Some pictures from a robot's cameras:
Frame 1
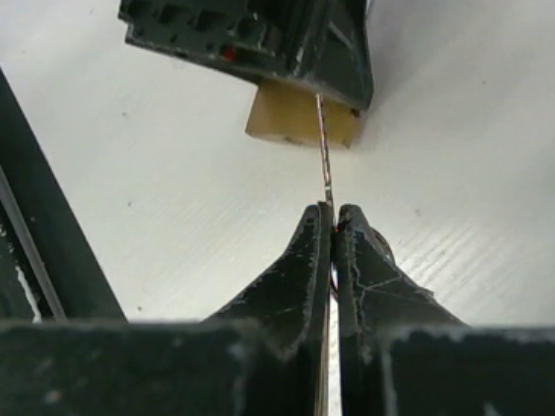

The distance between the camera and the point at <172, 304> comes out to 31.6 cm.
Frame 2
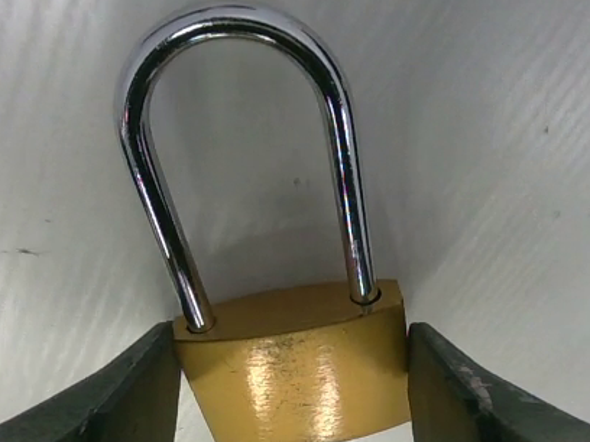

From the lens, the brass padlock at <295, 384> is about 13.7 cm away.
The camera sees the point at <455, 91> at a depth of 12.3 cm.
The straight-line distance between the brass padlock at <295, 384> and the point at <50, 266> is 6.7 cm.
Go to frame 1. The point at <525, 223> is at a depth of 24.3 cm.
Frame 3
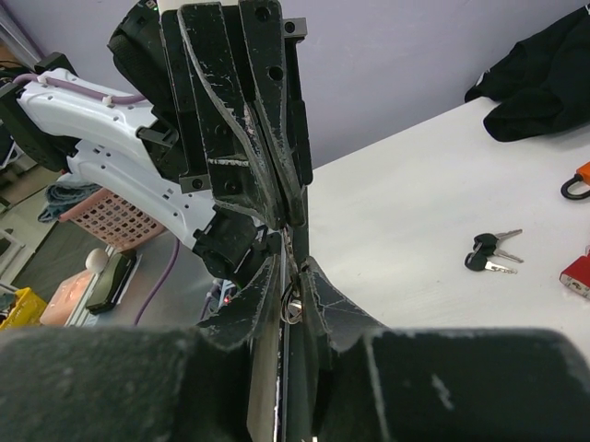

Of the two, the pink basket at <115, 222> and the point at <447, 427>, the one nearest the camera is the point at <447, 427>.
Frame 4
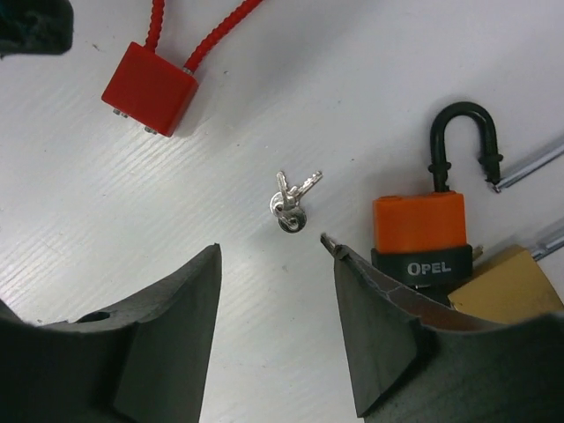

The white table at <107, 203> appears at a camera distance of 18.8 cm.
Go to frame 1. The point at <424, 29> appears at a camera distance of 28.6 cm.
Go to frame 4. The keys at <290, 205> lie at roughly 18.2 cm from the camera.
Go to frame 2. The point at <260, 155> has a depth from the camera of 12.7 cm.
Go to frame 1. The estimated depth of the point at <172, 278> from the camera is 31.9 cm.
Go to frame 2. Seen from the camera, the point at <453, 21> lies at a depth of 11.5 cm.
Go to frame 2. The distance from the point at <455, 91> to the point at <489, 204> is 3.1 cm.
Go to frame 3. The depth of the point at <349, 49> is 63.8 cm.
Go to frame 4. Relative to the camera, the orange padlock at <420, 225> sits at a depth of 16.0 cm.
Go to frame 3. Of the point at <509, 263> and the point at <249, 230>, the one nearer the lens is the point at <509, 263>.
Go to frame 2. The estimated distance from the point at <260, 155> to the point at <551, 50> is 6.5 cm.
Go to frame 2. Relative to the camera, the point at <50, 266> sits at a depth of 13.7 cm.
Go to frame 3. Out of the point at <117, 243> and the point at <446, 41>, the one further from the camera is the point at <117, 243>.
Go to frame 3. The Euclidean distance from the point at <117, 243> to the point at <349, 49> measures 67.1 cm.
